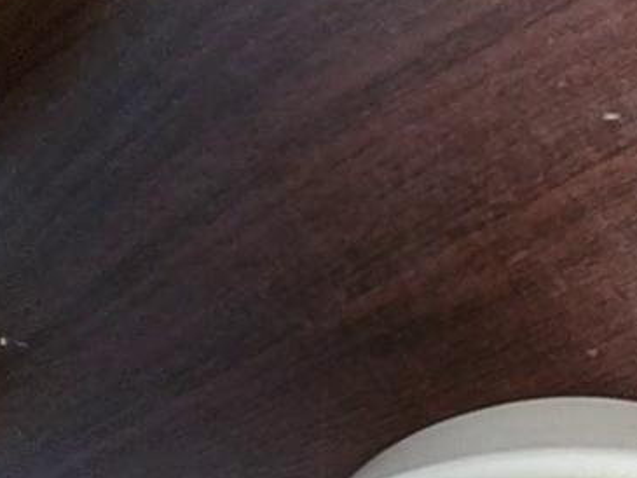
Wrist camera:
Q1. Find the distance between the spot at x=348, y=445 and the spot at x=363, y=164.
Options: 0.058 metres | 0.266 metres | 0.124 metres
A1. 0.058 metres

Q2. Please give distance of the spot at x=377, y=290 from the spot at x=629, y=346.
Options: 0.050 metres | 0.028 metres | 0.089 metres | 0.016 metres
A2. 0.050 metres

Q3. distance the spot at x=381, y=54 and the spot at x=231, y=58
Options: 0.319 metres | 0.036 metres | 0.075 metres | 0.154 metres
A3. 0.036 metres

